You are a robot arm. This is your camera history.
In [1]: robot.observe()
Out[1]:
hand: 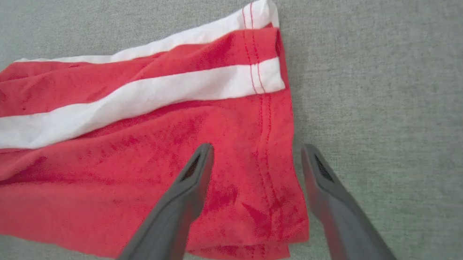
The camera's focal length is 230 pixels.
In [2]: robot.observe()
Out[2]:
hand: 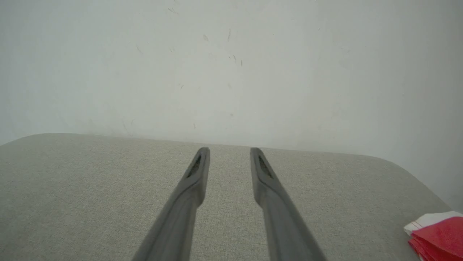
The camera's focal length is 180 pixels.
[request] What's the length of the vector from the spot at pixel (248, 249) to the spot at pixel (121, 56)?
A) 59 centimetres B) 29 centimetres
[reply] A)
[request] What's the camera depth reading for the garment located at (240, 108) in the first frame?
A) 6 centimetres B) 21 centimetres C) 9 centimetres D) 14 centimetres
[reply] D)
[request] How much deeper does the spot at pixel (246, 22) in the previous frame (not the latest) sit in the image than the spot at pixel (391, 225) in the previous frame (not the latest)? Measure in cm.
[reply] 3 centimetres
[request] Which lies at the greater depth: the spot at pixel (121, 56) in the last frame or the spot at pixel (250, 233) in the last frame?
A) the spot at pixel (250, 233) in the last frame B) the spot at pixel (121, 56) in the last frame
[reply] B)
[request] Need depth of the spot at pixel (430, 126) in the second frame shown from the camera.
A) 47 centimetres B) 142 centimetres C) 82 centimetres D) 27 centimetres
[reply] A)
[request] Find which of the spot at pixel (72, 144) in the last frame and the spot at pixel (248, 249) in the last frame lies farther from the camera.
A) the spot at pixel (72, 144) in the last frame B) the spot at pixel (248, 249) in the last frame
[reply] A)
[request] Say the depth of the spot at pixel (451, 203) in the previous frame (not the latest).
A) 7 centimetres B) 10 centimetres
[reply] B)
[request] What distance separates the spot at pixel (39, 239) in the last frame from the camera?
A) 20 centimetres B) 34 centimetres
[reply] A)
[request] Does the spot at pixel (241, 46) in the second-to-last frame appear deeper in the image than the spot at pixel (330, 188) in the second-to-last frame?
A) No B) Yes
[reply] B)
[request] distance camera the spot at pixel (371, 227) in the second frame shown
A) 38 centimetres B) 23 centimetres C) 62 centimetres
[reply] B)
